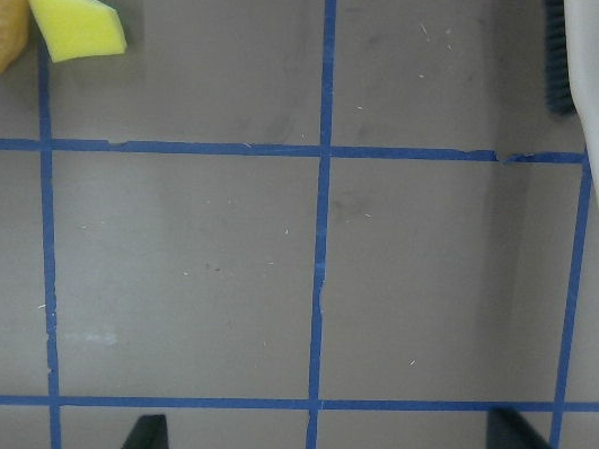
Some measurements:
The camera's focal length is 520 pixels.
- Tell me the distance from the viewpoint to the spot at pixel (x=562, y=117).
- The depth is 46.7 cm.
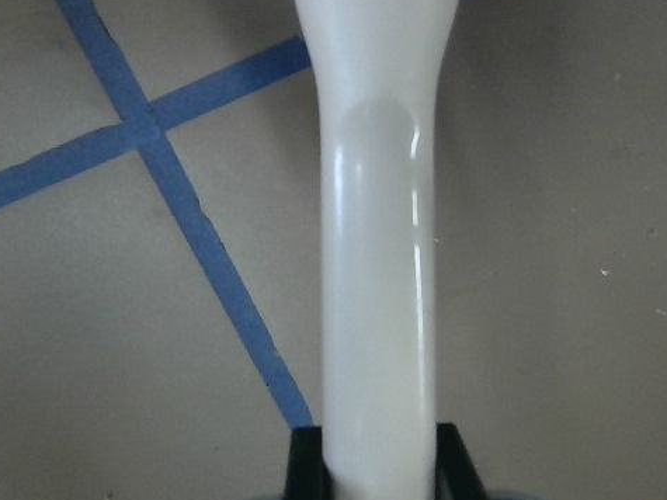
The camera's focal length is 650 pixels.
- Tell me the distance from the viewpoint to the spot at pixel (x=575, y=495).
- The depth is 27.3 cm.
